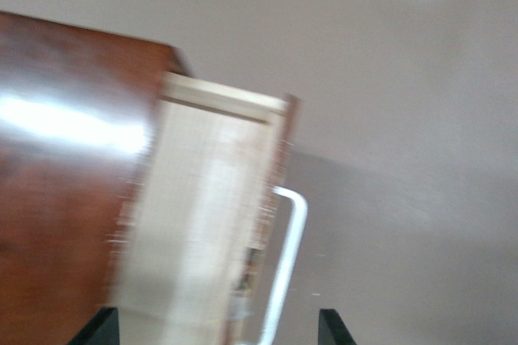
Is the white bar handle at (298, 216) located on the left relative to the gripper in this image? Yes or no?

no

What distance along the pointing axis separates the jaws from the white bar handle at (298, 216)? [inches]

Roughly 12 inches ahead of the tips.

